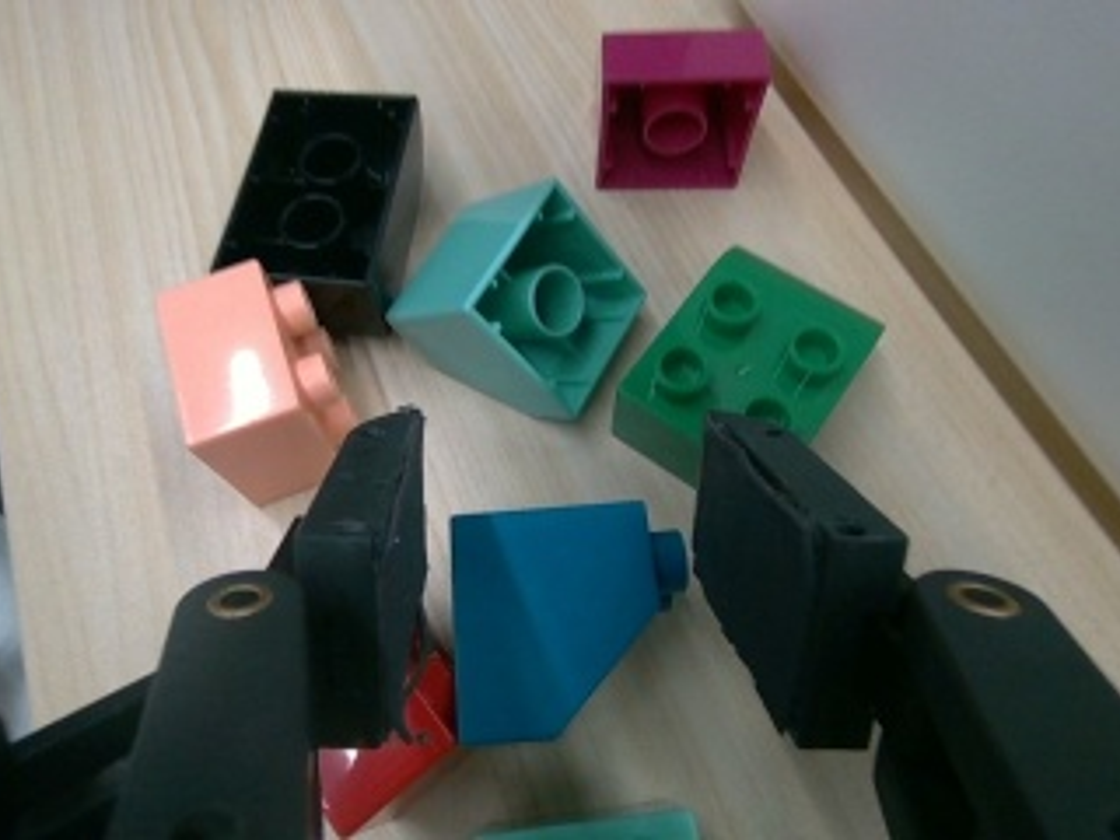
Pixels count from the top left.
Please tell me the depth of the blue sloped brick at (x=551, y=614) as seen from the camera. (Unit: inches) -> 4.1in.
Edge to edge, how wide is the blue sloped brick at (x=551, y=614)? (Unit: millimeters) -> 26mm.
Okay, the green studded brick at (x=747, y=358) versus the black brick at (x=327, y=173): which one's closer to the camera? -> The green studded brick.
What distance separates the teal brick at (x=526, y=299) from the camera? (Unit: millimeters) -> 136mm.
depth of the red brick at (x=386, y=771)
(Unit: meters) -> 0.098m.
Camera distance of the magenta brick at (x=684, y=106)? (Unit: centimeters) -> 15.1cm.
